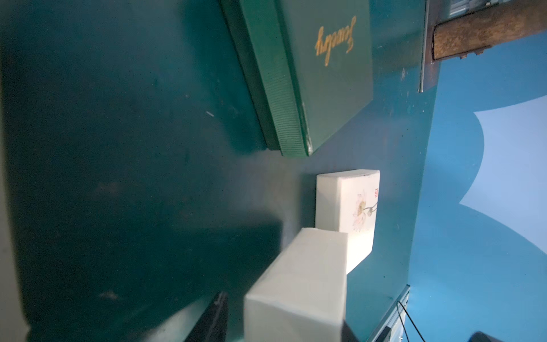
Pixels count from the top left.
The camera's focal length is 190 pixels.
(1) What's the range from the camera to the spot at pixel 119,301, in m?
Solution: Depth: 0.076 metres.
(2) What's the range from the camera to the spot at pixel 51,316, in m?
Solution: Depth: 0.063 metres.
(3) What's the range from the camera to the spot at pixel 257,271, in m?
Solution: Depth: 0.127 metres.
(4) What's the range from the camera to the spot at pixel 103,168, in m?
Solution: Depth: 0.068 metres.
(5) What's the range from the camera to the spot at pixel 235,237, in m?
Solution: Depth: 0.111 metres.
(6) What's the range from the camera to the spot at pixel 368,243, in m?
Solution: Depth: 0.200 metres.
